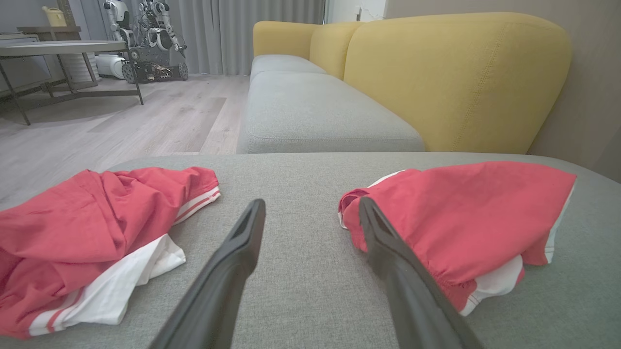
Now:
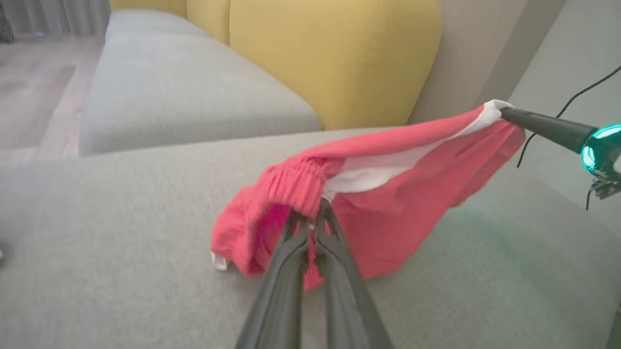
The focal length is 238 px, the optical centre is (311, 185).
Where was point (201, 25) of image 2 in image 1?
[320, 64]
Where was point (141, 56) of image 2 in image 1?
[280, 90]
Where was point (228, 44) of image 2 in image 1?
[342, 79]
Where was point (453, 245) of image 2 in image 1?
[563, 261]
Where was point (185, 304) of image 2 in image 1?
[322, 243]
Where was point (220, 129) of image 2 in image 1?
[336, 145]
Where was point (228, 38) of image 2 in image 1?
[343, 74]
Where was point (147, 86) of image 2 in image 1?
[286, 110]
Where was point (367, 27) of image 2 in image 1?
[483, 57]
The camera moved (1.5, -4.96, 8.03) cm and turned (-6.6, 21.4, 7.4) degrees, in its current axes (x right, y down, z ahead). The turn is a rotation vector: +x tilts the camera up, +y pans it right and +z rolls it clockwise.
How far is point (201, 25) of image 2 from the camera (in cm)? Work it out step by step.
Match in image 1: (320, 64)
Lens distortion: small
With the camera's turn undone = (320, 64) rotated by (6.6, -21.4, -7.4) degrees = (205, 22)
Shift in x = 205 - 201 = 4 px, too small to triangulate
Depth by eye: about 175.4 cm
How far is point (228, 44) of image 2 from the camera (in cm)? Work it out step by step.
Match in image 1: (342, 79)
Lens distortion: small
With the camera's turn undone = (342, 79) rotated by (6.6, -21.4, -7.4) degrees = (233, 42)
Shift in x = 233 - 228 = 5 px, too small to triangulate
Depth by eye: about 136.6 cm
